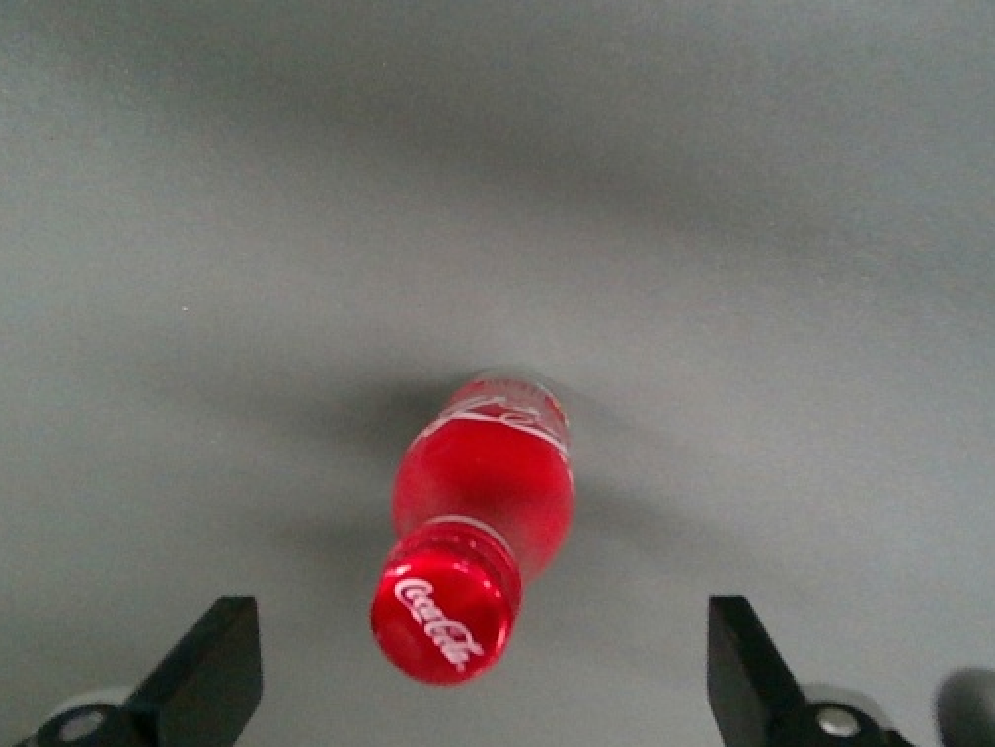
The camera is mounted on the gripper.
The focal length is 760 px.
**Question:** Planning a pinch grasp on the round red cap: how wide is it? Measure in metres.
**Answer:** 0.025

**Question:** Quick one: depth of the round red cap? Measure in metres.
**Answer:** 0.133

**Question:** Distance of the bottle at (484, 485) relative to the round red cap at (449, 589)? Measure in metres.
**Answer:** 0.046

